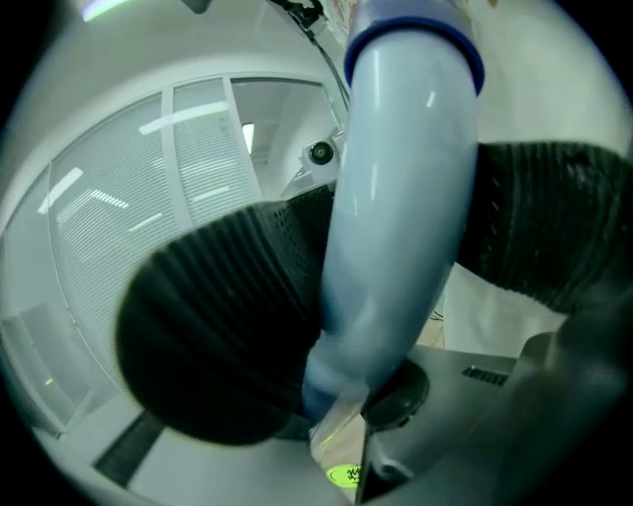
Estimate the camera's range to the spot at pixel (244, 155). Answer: Roughly 826 millimetres.
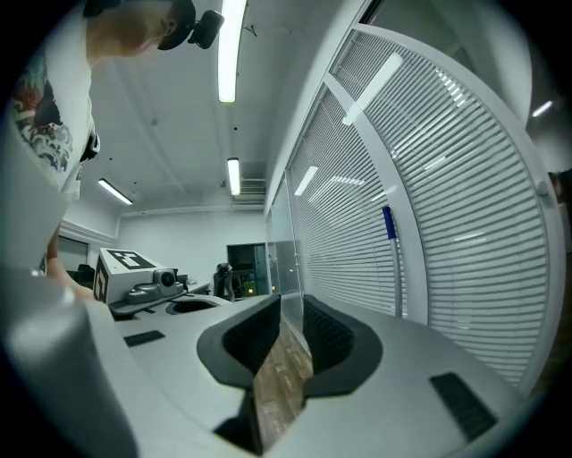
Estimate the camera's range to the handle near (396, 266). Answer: Roughly 480 millimetres.
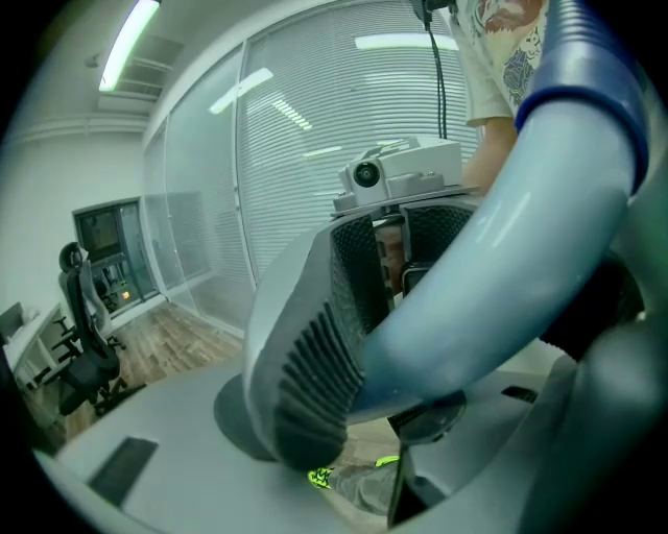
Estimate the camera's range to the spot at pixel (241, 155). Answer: Roughly 730 millimetres.
